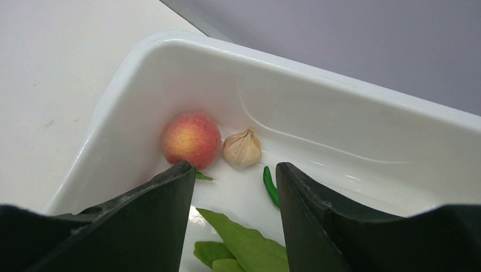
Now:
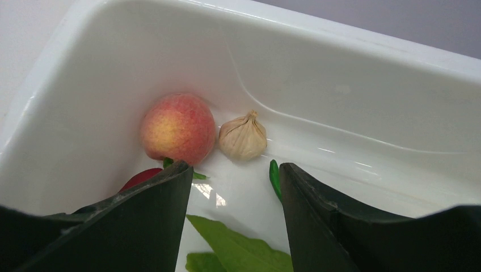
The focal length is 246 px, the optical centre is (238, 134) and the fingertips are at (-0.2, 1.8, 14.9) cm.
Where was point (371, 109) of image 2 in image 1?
[340, 127]
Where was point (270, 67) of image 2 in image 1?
[265, 94]
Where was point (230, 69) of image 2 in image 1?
[235, 94]
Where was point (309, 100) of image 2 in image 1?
[294, 119]
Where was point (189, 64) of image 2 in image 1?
[205, 90]
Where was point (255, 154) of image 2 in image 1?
[251, 162]
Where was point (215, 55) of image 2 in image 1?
[225, 84]
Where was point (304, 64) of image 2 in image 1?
[289, 93]
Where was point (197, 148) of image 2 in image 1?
[208, 154]
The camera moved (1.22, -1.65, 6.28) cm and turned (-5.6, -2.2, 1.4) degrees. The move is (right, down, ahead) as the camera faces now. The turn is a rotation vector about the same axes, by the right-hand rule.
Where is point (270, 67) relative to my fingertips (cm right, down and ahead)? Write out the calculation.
Same point in image 1: (265, 94)
Lens distortion: small
Corrected for the turn = (265, 94) rotated by (5.6, 2.2, -1.4) degrees = (274, 68)
Disparity in x = 274 - 270 = 4 px, too small to triangulate
Depth by eye ≈ 18.0 cm
Right of the camera = (x - centre x) · depth / focal length = (270 - 238) · 18.0 / 246 = 2.3 cm
Down from the camera = (y - centre y) · depth / focal length = (67 - 134) · 18.0 / 246 = -4.9 cm
Offset = (right, down, depth) - fingertips = (2.3, -4.9, 18.0) - (-0.2, 1.8, 14.9) = (2.5, -6.7, 3.1) cm
Would the fingertips close on that exact spot? no
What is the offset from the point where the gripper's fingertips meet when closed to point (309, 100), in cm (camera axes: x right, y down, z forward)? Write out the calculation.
Same point in image 1: (294, 119)
Lens distortion: small
Corrected for the turn = (294, 119) rotated by (5.6, 2.2, -1.4) degrees = (304, 93)
Disparity in y = 93 - 100 = -7 px, too small to triangulate
Depth by eye ≈ 20.5 cm
Right of the camera = (x - centre x) · depth / focal length = (309 - 238) · 20.5 / 246 = 5.9 cm
Down from the camera = (y - centre y) · depth / focal length = (100 - 134) · 20.5 / 246 = -2.8 cm
Offset = (right, down, depth) - fingertips = (5.9, -2.8, 20.5) - (-0.2, 1.8, 14.9) = (6.1, -4.6, 5.6) cm
Would the fingertips close on that exact spot? no
